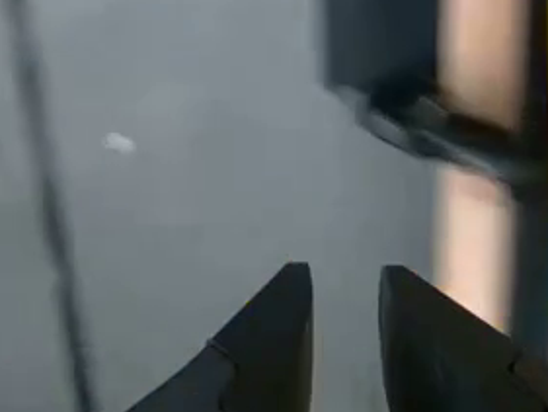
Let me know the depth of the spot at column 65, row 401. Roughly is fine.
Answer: 193 centimetres
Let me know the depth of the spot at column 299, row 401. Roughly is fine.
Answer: 7 centimetres
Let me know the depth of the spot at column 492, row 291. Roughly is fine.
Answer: 23 centimetres
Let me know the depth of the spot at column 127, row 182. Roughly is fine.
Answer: 151 centimetres
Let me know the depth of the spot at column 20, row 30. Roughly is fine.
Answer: 154 centimetres
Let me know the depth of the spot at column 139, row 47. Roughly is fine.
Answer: 137 centimetres
